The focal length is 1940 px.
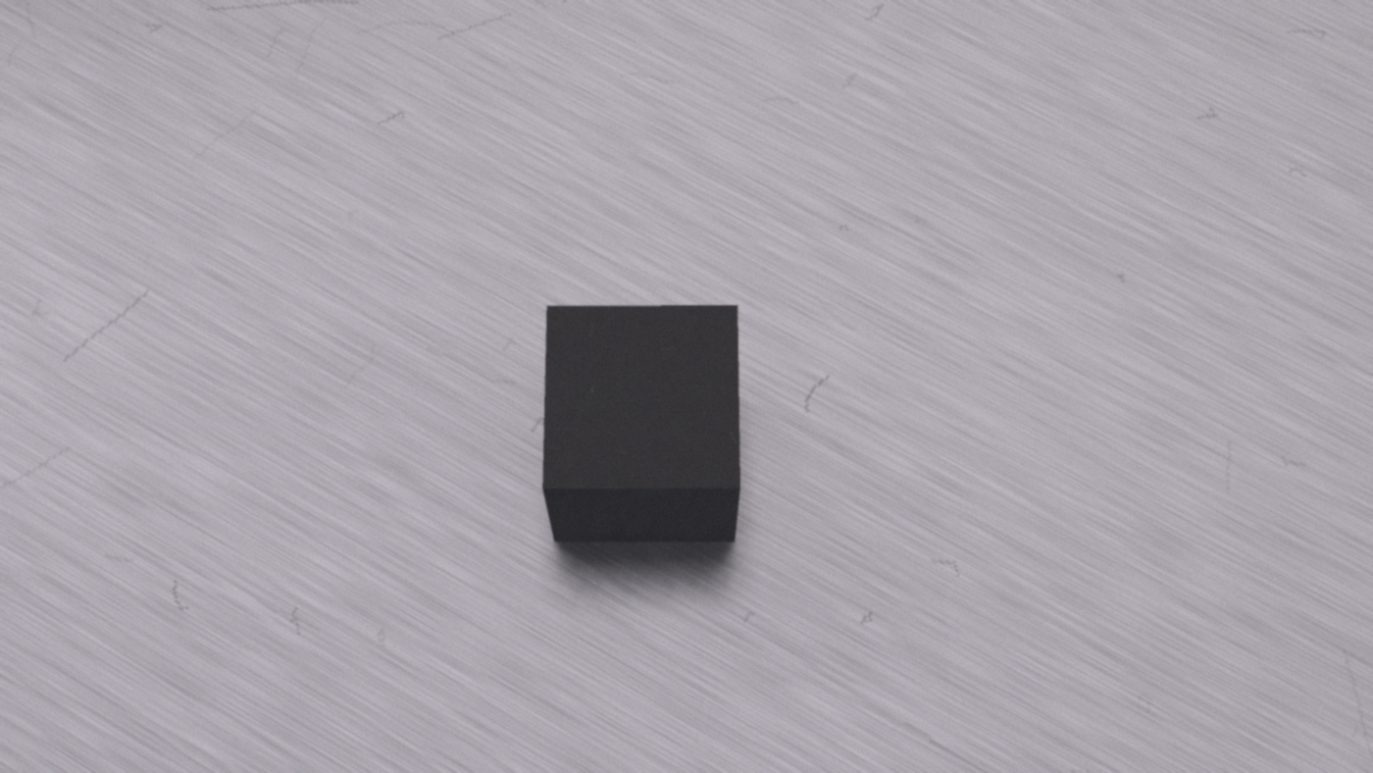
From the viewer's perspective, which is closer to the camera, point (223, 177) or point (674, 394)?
point (674, 394)

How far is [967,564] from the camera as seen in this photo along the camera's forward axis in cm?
37.4

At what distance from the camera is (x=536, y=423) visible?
38.4 centimetres

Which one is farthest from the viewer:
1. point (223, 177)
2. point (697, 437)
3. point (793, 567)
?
point (223, 177)

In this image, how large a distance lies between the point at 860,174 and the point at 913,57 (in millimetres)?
30

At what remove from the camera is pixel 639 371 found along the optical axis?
0.35 meters

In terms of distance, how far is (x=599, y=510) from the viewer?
0.35 m

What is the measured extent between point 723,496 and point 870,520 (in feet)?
0.14

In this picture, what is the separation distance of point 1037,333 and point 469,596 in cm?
12.5

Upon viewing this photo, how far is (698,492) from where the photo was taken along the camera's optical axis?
1.133ft

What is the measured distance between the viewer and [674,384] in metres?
0.35

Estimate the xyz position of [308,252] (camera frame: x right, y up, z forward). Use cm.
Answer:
(-7.7, 2.7, 39.6)

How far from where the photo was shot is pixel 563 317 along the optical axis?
35.4 centimetres

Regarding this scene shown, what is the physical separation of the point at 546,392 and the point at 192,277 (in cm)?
9.1

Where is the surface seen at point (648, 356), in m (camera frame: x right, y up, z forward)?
(-0.007, 0.005, 0.351)

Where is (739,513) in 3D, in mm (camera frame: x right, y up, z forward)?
(10, -25, 377)

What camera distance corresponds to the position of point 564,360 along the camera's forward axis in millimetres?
351

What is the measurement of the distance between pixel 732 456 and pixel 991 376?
0.07m

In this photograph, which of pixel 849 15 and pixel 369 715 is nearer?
pixel 369 715

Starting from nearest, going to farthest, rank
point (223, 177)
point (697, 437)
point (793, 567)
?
point (697, 437), point (793, 567), point (223, 177)

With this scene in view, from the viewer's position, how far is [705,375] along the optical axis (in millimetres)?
350

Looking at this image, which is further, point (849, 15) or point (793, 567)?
point (849, 15)
